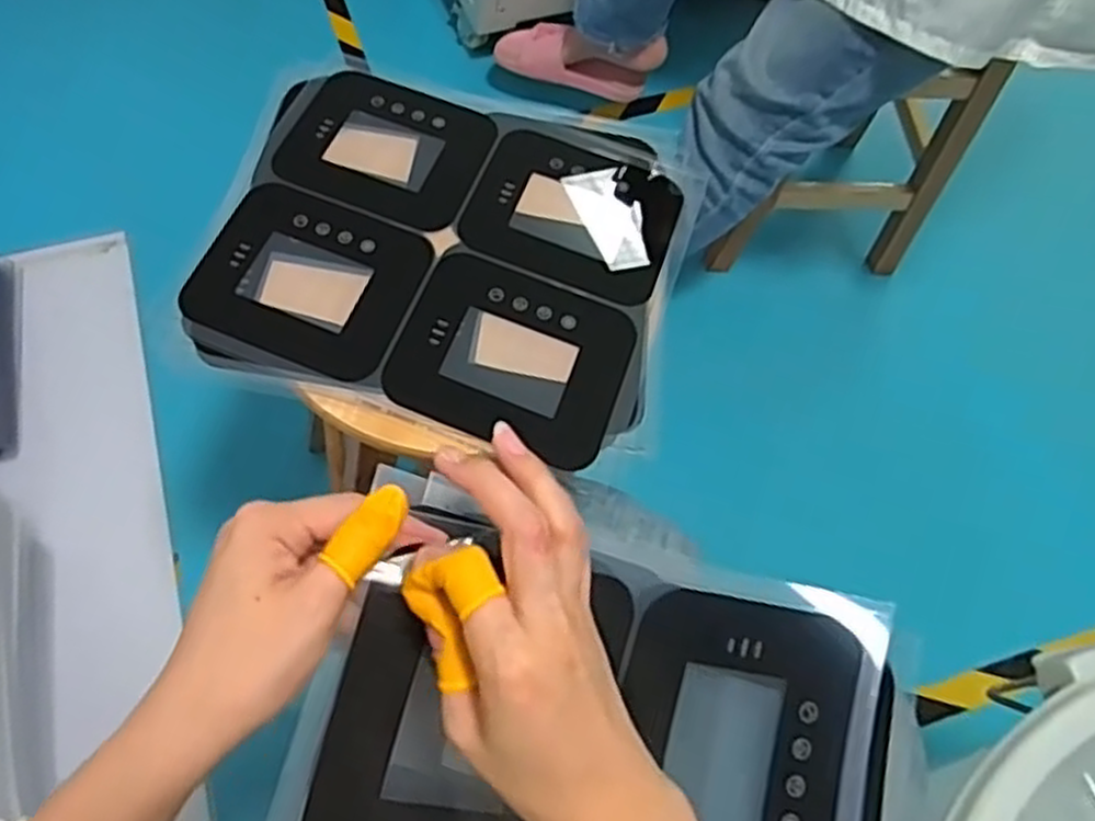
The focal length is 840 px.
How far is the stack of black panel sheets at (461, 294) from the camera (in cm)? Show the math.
Endpoints: (190, 274), (643, 410)
Physical size ≈ 33.8 cm
Size in the image = √((643 - 190)² + (410 - 274)²) = 473 px
Depth = focal length · physical size / size in the image = 840 · 33.8 / 473 = 60.0 cm
